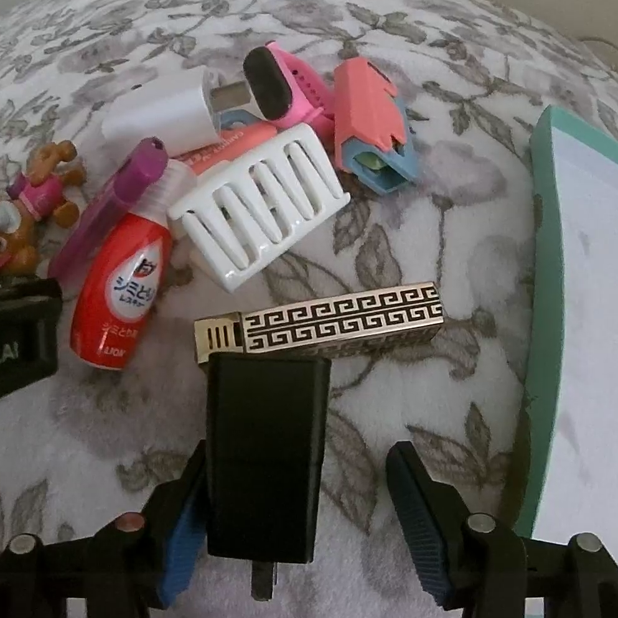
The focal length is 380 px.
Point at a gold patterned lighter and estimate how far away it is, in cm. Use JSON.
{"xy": [320, 325], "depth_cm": 11.5}
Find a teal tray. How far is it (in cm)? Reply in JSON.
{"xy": [544, 259], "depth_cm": 12.7}
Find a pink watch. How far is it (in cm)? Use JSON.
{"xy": [283, 88], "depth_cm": 12.9}
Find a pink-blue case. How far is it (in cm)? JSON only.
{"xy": [373, 129], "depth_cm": 12.6}
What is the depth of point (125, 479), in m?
0.119
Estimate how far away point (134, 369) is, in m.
0.131
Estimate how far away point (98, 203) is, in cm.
10.9
